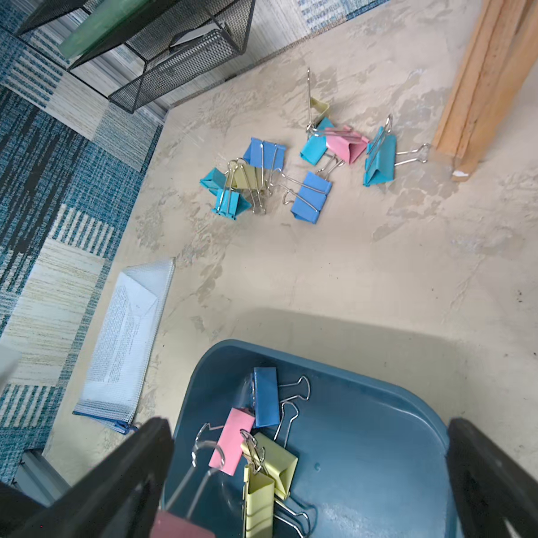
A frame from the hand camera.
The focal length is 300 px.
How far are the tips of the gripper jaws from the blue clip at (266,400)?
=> 22.1 cm
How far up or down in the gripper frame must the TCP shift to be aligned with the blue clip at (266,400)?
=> down: 15.7 cm
